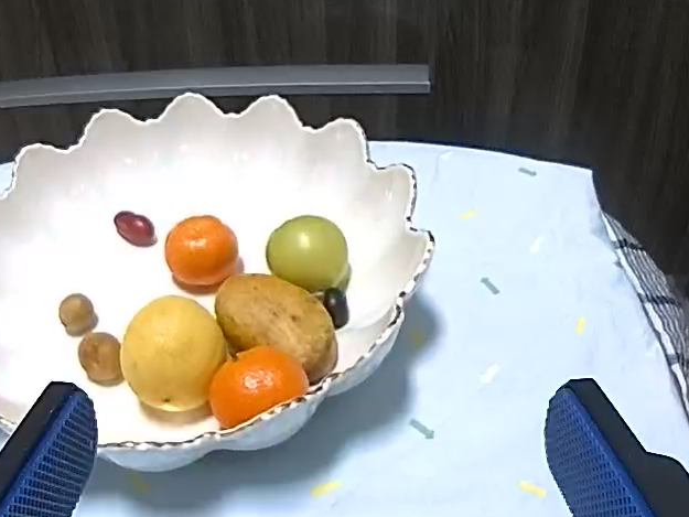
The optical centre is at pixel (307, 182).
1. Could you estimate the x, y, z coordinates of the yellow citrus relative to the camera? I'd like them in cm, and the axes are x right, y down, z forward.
(-7.0, 7.1, 31.6)
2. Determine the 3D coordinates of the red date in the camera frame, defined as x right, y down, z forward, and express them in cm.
(-12.4, 1.6, 44.3)
